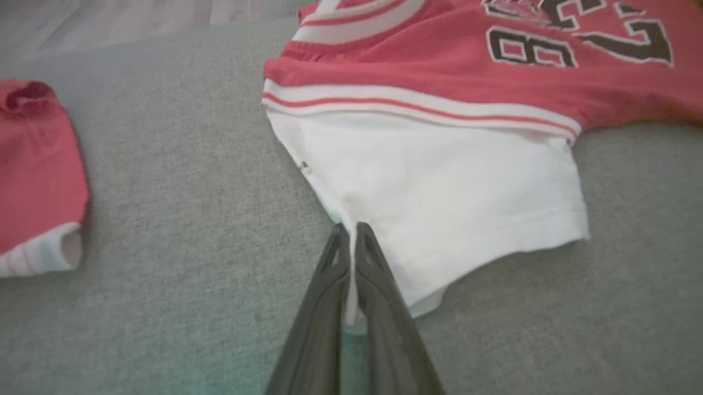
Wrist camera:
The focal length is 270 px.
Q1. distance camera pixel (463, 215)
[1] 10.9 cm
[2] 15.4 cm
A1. 1

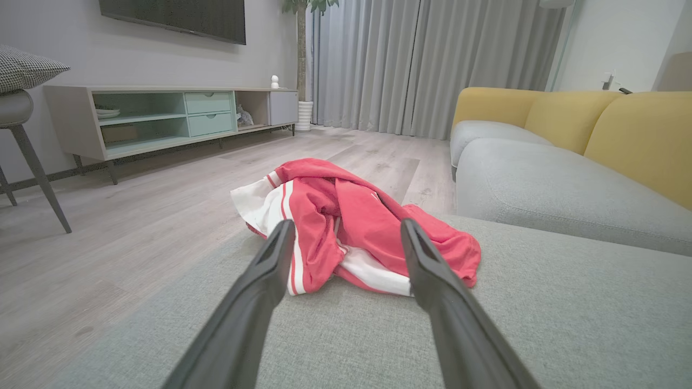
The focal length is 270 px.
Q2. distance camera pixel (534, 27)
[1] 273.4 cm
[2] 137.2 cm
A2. 1

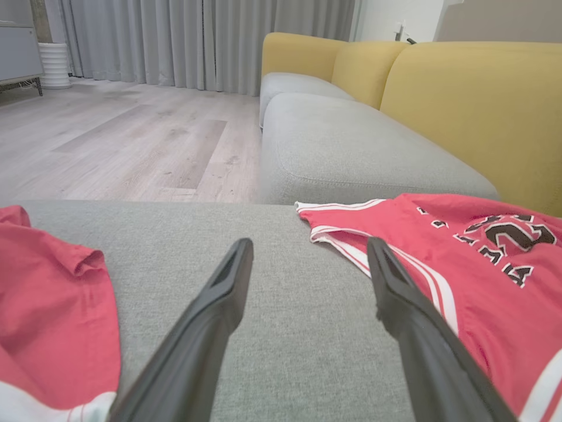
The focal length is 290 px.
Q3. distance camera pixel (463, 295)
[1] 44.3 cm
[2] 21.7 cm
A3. 2

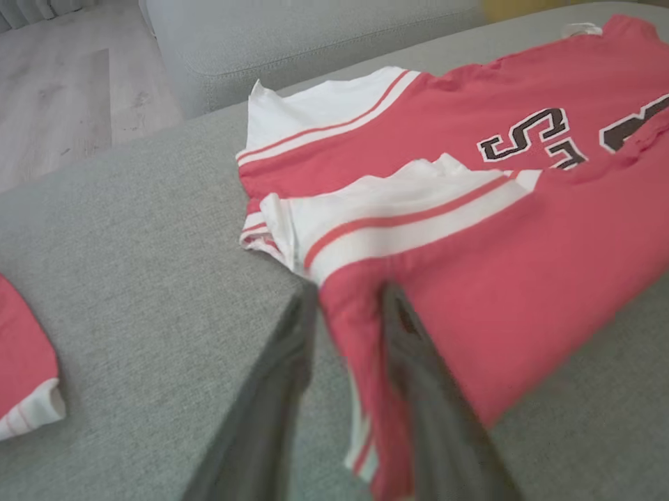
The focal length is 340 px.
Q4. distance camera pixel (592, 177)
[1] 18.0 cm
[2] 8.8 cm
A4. 1

